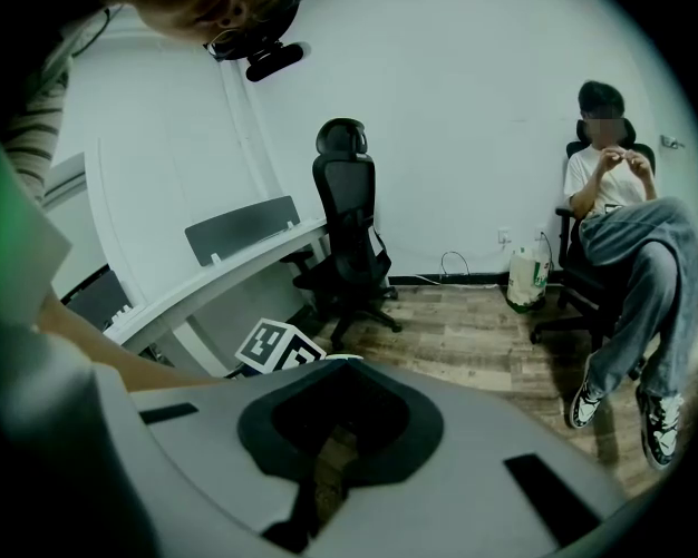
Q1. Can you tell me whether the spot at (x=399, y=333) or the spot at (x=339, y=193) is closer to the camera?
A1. From the camera's viewpoint, the closer of the spot at (x=399, y=333) and the spot at (x=339, y=193) is the spot at (x=339, y=193).

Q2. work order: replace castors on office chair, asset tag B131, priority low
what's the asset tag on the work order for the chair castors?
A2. the asset tag is B131.

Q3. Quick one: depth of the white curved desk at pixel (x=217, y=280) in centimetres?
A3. The distance between the lens and the white curved desk at pixel (x=217, y=280) is 40.9 cm.

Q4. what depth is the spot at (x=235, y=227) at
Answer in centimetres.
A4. Judging by eye, the spot at (x=235, y=227) is 90.4 cm from the camera.

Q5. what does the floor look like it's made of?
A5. wood or wood-look planks

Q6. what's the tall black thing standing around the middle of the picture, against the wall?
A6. it's an office chair with a headrest.

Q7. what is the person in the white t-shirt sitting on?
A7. a black office chair

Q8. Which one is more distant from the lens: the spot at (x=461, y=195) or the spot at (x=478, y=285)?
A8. In this photo, of the spot at (x=461, y=195) and the spot at (x=478, y=285), the more distant one is the spot at (x=478, y=285).

